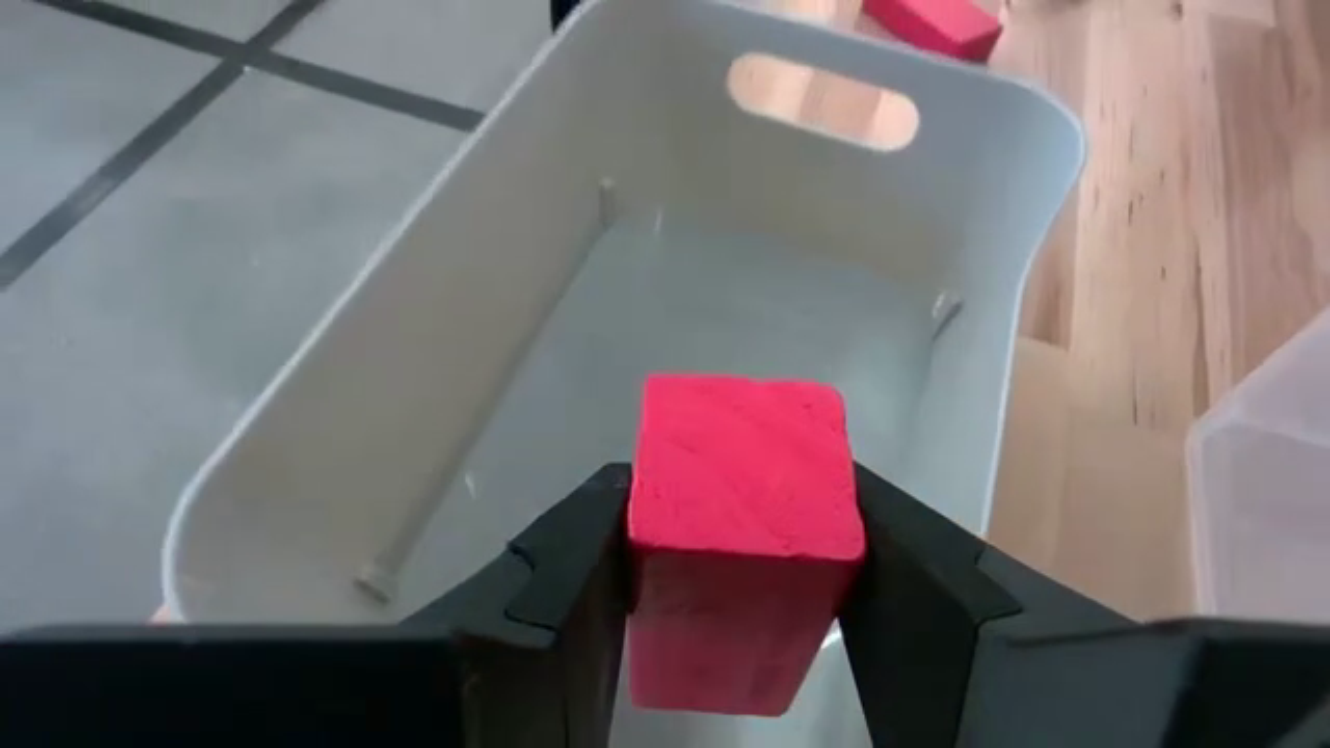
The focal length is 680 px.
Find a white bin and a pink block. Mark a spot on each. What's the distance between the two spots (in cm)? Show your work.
White bin: at (622, 271), depth ~ 23.5 cm
Pink block: at (742, 518), depth ~ 8.4 cm
Difference across the image ~ 6.1 cm
Depth difference = 23.5 - 8.4 = 15.1 cm
Distance = sqrt(difference across the image**2 + depth difference**2) = sqrt(6.1**2 + 15.1**2) = 16.3 cm
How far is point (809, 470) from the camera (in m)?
0.089
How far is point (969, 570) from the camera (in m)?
0.070
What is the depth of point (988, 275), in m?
0.199
